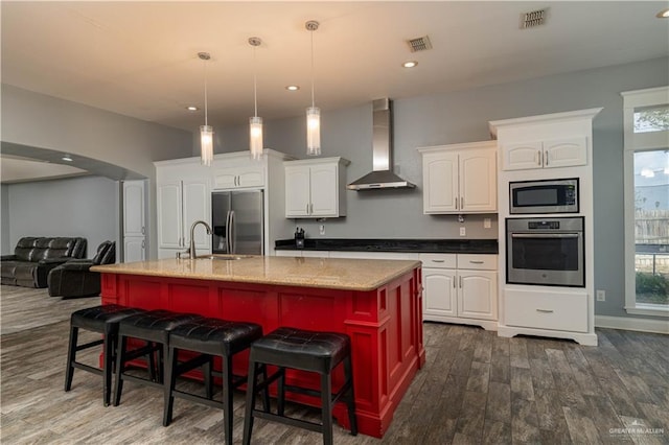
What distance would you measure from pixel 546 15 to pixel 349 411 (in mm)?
3297

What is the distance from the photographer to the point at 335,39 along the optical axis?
3193mm

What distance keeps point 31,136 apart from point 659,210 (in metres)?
7.11

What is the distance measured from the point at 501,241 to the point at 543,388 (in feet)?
5.21

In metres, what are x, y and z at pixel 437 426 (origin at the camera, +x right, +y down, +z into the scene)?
(0.61, 1.21, 2.12)

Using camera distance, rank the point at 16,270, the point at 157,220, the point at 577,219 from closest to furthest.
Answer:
the point at 577,219, the point at 157,220, the point at 16,270

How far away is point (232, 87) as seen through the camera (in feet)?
14.1

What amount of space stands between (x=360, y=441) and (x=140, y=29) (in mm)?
3486

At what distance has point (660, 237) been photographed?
12.6 ft

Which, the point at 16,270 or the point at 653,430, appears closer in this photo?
the point at 653,430

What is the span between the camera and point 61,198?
338 inches

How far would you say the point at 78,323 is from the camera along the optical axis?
2.54m

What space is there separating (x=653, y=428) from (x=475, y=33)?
10.2 feet

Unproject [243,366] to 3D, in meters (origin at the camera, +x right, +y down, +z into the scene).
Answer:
(-0.65, 1.02, 2.53)

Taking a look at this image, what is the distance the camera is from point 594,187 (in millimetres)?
3992

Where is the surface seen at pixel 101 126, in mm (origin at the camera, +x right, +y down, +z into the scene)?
(-3256, -1339, 5016)

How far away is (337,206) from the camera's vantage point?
493 cm

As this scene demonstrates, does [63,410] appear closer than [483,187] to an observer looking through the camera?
Yes

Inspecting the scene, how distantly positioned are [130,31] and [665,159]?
5415 mm

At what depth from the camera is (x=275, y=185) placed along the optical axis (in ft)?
16.4

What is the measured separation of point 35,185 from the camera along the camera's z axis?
29.7 ft

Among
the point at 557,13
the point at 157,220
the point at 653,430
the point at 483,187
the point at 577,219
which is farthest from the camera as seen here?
the point at 157,220

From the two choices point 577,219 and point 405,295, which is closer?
point 405,295
